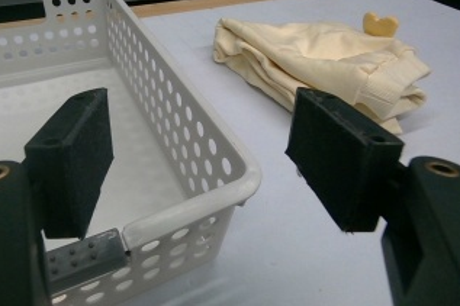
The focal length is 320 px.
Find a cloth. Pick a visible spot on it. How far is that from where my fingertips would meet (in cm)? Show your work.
Where the fingertips would meet: at (200, 118), depth ~ 10.8 cm
Cloth: at (259, 48), depth ~ 31.4 cm
Ahead = object depth - fingertip depth = 31.4 - 10.8 = 20.6 cm
Right of the fingertips ~ 6.8 cm
Down from the fingertips ~ -7.9 cm
Total distance = sqrt(ahead**2 + right**2 + down**2) = sqrt(20.6**2 + 6.8**2 + (-7.9)**2) = 23.1 cm
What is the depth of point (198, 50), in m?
0.392
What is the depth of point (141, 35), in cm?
23.8
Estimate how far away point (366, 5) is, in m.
0.544
